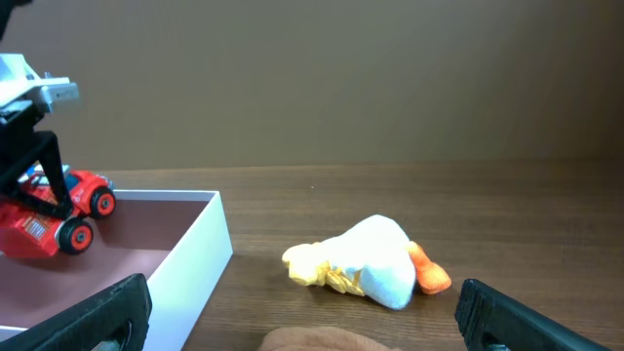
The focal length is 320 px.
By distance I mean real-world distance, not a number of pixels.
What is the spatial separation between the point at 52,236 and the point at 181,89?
1.237 feet

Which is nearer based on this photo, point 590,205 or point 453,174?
point 590,205

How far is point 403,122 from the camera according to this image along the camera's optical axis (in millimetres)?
582

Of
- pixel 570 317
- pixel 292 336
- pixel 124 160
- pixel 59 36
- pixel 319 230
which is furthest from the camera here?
pixel 124 160

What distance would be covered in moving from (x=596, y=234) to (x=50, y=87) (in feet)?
2.028

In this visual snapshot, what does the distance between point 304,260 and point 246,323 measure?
0.082m

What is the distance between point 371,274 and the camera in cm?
28.7

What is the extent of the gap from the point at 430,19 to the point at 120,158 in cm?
65.4

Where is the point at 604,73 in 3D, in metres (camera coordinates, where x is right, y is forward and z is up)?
(0.484, 0.515, 0.166)

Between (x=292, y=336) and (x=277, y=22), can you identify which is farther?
(x=277, y=22)

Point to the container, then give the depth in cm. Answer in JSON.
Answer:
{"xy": [200, 263], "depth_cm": 32.5}

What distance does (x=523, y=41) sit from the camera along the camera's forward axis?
50.2cm

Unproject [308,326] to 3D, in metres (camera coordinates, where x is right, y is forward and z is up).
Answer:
(0.000, 0.300, -0.144)

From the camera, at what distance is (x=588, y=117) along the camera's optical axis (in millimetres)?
550

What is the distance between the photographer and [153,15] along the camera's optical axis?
529 mm

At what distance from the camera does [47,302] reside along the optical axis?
34.3cm

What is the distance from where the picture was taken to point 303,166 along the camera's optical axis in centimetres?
63.7

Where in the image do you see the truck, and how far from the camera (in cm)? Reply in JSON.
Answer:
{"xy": [49, 219], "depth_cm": 27.7}

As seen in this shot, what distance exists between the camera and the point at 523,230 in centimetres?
40.7
